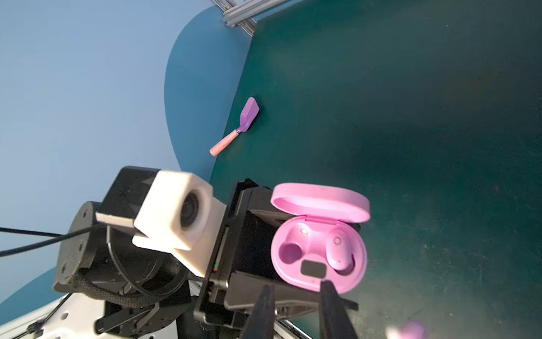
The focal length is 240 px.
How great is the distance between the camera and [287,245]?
15.3 cm

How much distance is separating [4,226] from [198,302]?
1.910 feet

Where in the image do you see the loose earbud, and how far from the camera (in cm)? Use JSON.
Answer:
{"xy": [407, 335], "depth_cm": 32.3}

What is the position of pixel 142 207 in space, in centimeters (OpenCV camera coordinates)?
(-6.0, 1.7, 12.1)

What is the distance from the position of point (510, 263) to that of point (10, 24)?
87.4 centimetres

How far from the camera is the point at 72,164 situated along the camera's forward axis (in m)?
0.569

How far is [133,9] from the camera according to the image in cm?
60.0

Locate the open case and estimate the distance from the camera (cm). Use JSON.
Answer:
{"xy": [318, 251], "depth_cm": 14.3}

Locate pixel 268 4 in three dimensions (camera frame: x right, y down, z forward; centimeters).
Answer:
(-0.5, -42.6, 64.2)

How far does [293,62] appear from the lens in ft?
2.041

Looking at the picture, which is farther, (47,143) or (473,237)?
(47,143)

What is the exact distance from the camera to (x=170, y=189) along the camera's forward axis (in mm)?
122

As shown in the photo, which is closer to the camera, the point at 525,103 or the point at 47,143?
the point at 525,103

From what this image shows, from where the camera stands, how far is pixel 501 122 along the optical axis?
30.0 cm

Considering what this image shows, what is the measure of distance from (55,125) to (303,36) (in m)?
0.598

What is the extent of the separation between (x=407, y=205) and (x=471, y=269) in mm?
104

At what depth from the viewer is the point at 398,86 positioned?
41.0cm

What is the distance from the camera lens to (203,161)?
75.3 cm

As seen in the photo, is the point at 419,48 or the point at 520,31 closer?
the point at 520,31
